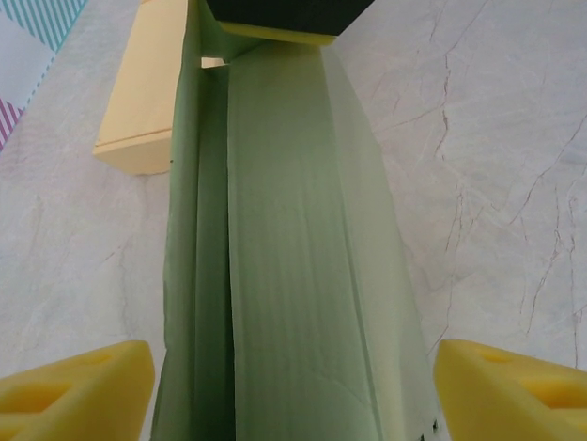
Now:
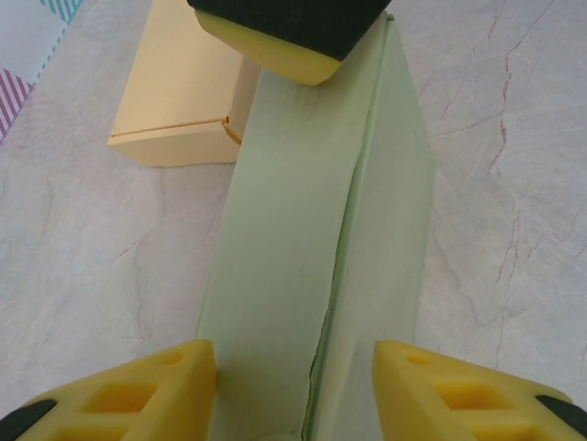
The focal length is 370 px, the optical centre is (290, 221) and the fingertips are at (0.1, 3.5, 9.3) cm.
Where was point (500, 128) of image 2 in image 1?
[442, 117]
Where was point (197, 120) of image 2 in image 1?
[172, 126]
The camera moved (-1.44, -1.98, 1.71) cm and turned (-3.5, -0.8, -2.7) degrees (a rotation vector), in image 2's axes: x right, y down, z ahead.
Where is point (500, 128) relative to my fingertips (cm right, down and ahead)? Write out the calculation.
Match in image 1: (442, 117)
Lens distortion: small
Without the rotation = (442, 117) rotated by (3.5, 0.8, 2.7) degrees = (456, 99)
Parallax in x = 456 - 500 = -44 px
Pixels from centre = 456 - 290 = 166 px
Depth = (focal length * move right - pixels from centre * move ahead) / parallax = (370 * (-1.44) - 166 * 1.71) / (-44) = (-532.8 - 283.86) / (-44) = -816.66 / (-44) = 18.6 cm
Right of the camera = (x - centre x) * depth / focal length = (500 - 290) * 18.6 / 370 = 10.6 cm
Down from the camera = (y - centre y) * depth / focal length = (128 - 221) * 18.6 / 370 = -4.7 cm
From the fingertips = (right, down, depth) - fingertips = (10.6, -4.7, 18.6) - (0.1, 3.5, 9.3) = (10.5, -8.2, 9.3) cm
Would closing now pinch that exact spot? no
